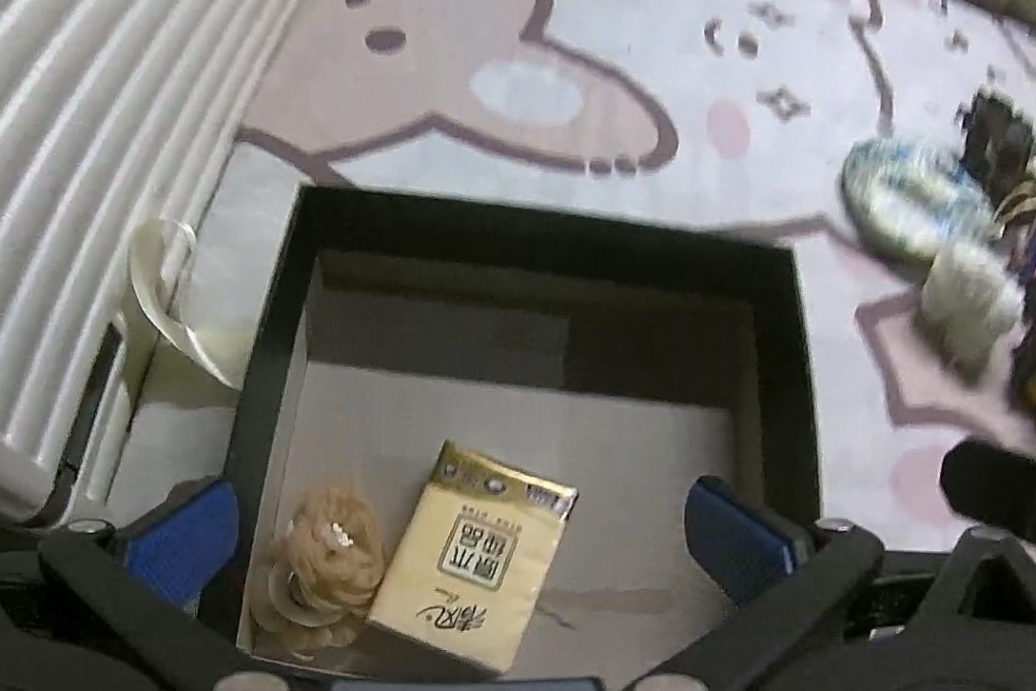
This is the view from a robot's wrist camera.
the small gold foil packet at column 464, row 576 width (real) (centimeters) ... 5.2
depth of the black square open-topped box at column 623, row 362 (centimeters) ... 30.6
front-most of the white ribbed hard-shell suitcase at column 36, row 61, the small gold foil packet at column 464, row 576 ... white ribbed hard-shell suitcase
